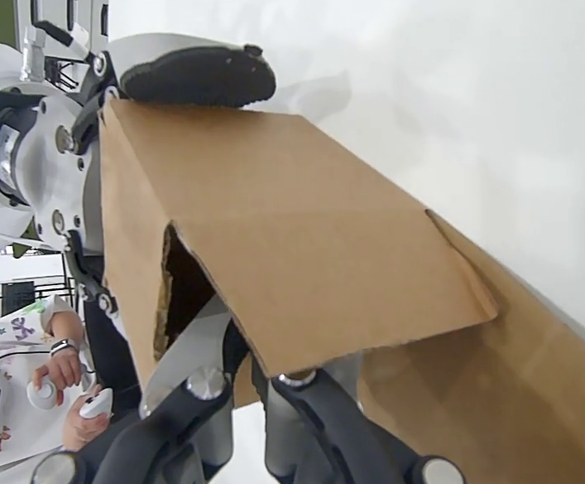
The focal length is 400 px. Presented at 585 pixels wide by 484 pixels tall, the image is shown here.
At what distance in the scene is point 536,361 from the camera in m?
0.096

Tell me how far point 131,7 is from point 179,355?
0.413m

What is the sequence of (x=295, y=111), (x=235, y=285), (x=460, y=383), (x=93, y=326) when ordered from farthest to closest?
1. (x=93, y=326)
2. (x=295, y=111)
3. (x=460, y=383)
4. (x=235, y=285)

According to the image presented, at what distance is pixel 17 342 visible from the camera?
0.826 metres

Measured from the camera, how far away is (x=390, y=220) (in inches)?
4.51

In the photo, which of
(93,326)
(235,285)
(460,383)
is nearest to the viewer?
(235,285)

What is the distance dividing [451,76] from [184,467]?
0.390 ft

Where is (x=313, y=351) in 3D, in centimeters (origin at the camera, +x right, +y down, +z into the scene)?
(0.4, 2.3, 8.3)

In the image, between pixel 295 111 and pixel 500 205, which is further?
pixel 295 111

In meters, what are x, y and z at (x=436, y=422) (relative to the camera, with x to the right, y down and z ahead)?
(0.044, 0.056, 0.120)

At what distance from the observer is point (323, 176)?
4.97 inches

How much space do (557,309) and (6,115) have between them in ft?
0.741

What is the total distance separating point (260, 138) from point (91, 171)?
2.93 inches

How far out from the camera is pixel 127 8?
40.1 centimetres

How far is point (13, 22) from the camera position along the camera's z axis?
28.38 inches

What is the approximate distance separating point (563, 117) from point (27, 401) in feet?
3.246

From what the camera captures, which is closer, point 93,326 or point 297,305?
point 297,305

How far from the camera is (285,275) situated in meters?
0.092

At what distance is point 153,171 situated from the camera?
0.105 m

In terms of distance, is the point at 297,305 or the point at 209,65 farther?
the point at 209,65

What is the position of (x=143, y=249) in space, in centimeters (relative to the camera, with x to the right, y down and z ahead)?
(-4.2, 0.2, 10.9)

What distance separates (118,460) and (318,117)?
141 mm

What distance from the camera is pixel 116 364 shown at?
0.738 m
